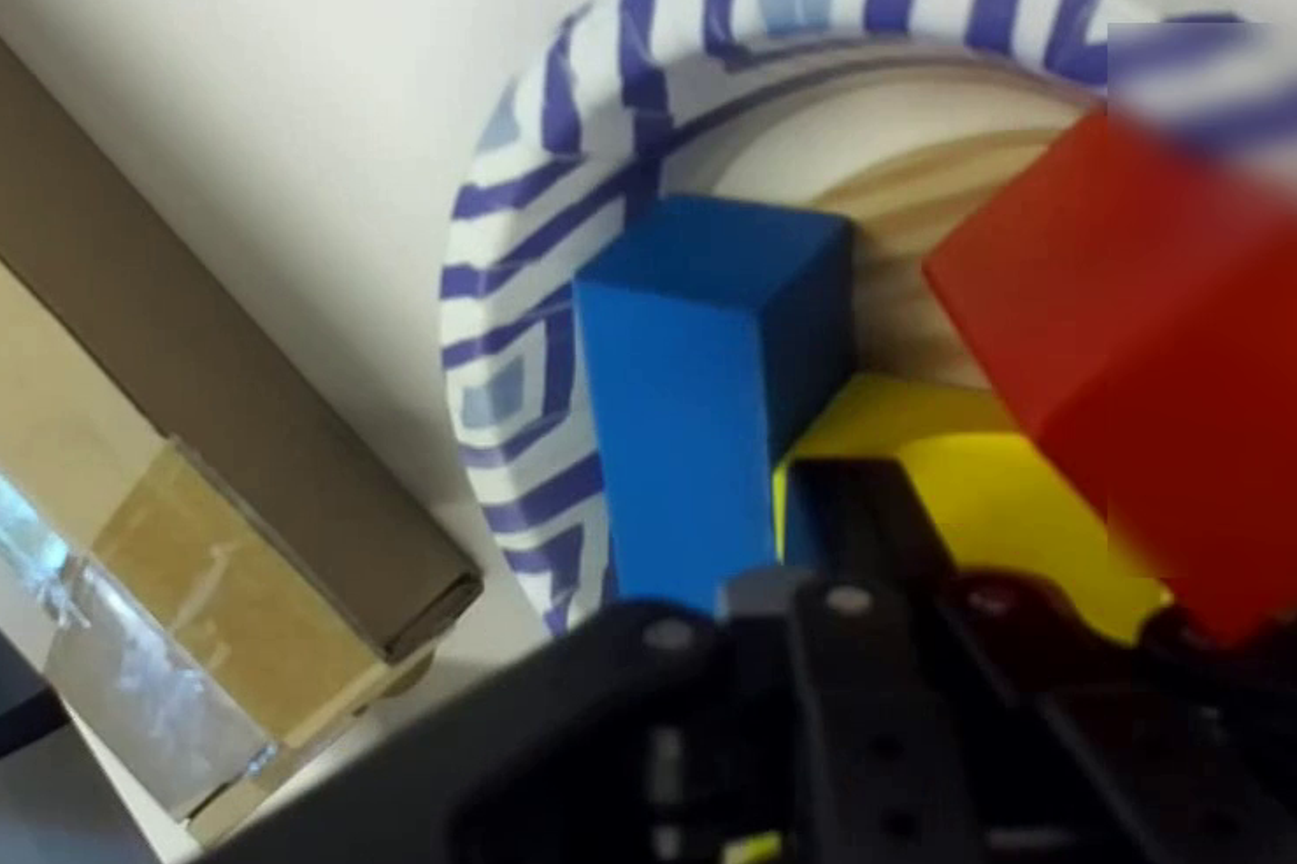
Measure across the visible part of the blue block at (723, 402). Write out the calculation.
Physical size ≈ 3.4 cm
Opposite edges: (590, 405), (830, 401)
Apparent size = sqrt((830 - 590)^2 + (405 - 401)^2) = 240 px
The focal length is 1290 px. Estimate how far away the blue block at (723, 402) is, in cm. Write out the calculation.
Depth = focal length * physical size / apparent size = 1290 * 3.4 / 240 = 18.3 cm
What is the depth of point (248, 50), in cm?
24.9
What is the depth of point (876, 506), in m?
0.152
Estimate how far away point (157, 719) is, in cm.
28.6
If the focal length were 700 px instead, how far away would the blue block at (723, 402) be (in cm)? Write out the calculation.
Depth = focal length * physical size / apparent size = 700 * 3.4 / 240 = 9.9 cm
